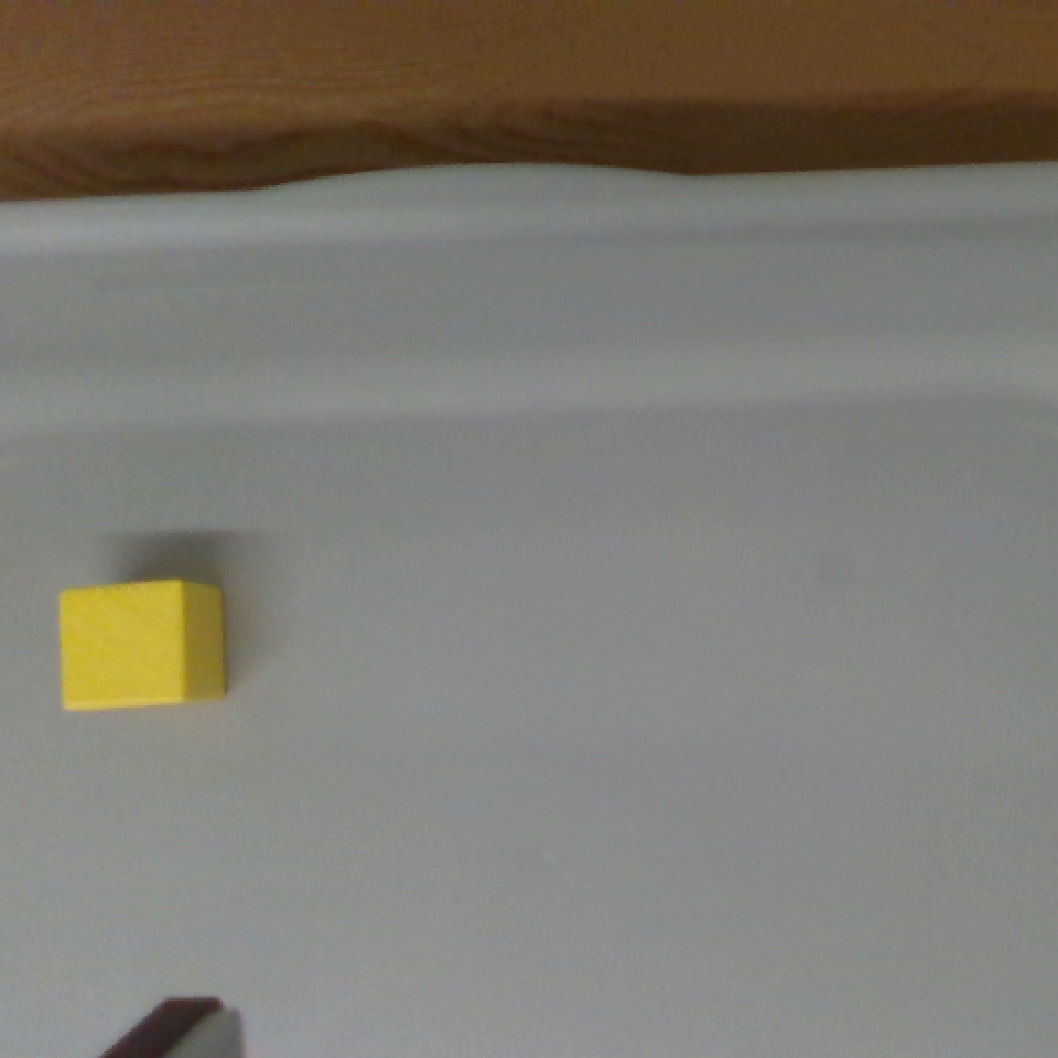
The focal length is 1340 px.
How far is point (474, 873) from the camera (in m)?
0.522
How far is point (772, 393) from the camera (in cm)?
53.8
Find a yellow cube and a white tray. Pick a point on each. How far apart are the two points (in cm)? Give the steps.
Yellow cube: at (142, 644), depth ≈ 48.2 cm
White tray: at (803, 607), depth ≈ 53.2 cm
Difference across the image ≈ 24.0 cm
Depth difference = 53.2 − 48.2 = 5.0 cm
Total distance = √(difference across the image² + depth difference²) = √(24.0² + 5.0²) = 24.5 cm
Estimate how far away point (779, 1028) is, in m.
0.519
